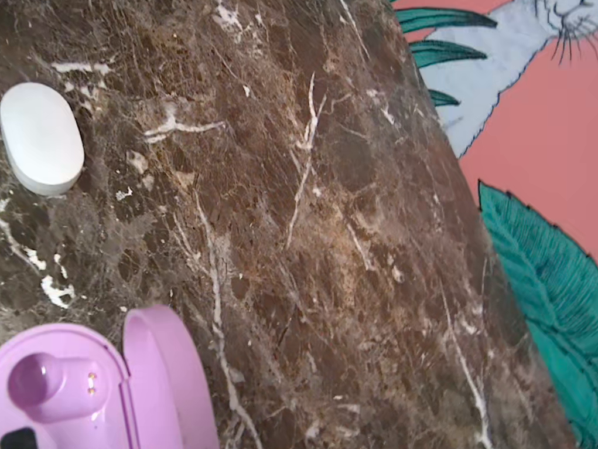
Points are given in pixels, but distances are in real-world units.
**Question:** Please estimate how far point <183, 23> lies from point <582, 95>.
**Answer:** roughly 393 mm

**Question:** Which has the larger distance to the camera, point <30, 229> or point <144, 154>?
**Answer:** point <144, 154>

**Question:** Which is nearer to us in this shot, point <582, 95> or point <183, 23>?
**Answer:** point <183, 23>

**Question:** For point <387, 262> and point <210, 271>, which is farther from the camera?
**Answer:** point <387, 262>

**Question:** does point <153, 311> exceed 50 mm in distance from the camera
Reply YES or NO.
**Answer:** YES

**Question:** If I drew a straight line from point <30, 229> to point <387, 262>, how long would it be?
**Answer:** roughly 306 mm

